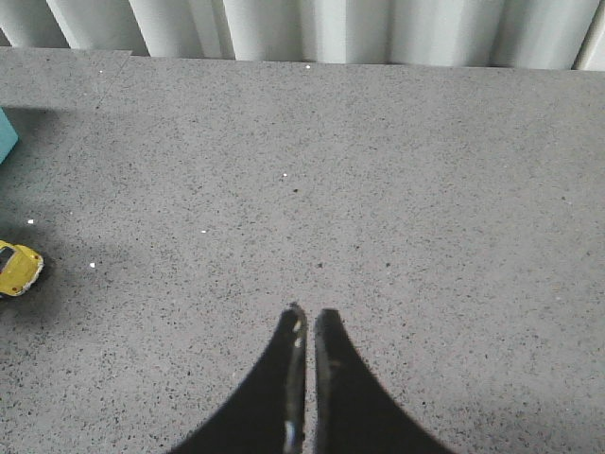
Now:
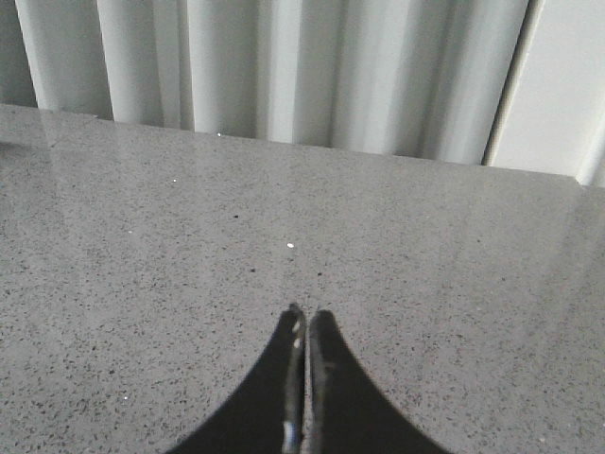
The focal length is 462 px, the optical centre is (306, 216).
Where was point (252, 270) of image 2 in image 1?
[319, 264]
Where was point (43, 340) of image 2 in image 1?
[143, 366]
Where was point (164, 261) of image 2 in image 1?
[234, 260]
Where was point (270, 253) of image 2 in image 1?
[335, 239]
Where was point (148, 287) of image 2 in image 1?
[224, 295]
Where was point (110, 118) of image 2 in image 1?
[145, 53]
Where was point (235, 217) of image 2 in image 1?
[295, 191]
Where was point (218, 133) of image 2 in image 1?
[263, 60]
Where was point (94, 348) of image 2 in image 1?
[188, 373]
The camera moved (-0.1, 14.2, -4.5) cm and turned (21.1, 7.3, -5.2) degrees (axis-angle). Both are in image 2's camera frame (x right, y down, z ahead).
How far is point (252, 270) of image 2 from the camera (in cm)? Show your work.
Match in image 1: (319, 264)
Lens distortion: small
Without the rotation = (319, 264) rotated by (-21.1, -7.3, 5.2) degrees = (244, 451)
Parallax in y = 451 − 270 = 181 px
Pixels from centre = 451 − 216 = 235 px
Depth = (focal length × move down − pixels from centre × move ahead) ÷ parallax = (462 × 14.2 − 235 × (-4.5)) ÷ 181 = (6560.4 − (-1057.5)) ÷ 181 = 7617.9 ÷ 181 = 42.1 cm
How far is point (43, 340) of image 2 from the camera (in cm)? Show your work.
Match in image 1: (143, 366)
Lens distortion: small
Without the rotation = (143, 366) rotated by (-21.1, -7.3, 5.2) degrees = (-1, 586)
Parallax in y = 586 − 340 = 246 px
Pixels from centre = 586 − 216 = 370 px
Depth = (focal length × move down − pixels from centre × move ahead) ÷ parallax = (462 × 14.2 − 370 × (-4.5)) ÷ 246 = (6560.4 − (-1665)) ÷ 246 = 8225.4 ÷ 246 = 33.4 cm
